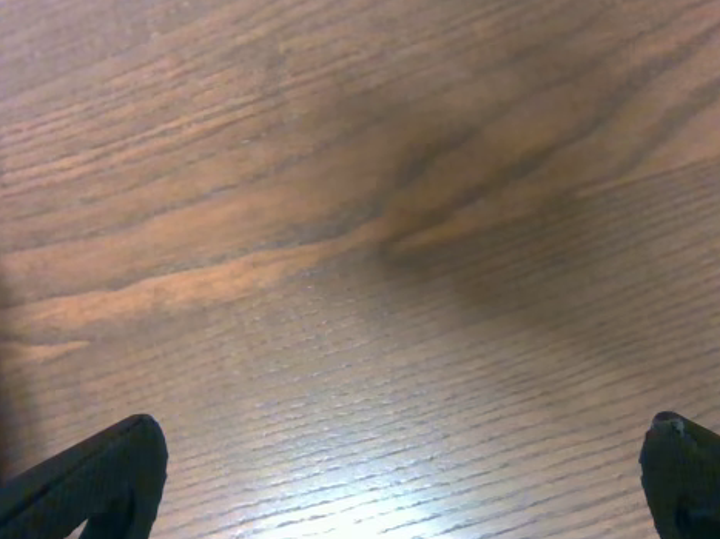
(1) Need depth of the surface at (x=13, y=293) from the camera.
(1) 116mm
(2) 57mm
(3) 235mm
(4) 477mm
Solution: 3
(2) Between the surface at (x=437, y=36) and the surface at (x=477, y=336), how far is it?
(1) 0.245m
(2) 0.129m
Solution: 2
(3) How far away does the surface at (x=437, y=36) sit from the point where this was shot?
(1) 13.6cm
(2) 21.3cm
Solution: 2
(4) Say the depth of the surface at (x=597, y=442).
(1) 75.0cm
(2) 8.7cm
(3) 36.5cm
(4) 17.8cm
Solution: 4
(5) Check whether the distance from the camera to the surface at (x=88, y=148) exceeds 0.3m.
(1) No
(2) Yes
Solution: 1
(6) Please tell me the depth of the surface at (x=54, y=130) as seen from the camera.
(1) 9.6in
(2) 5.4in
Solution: 1
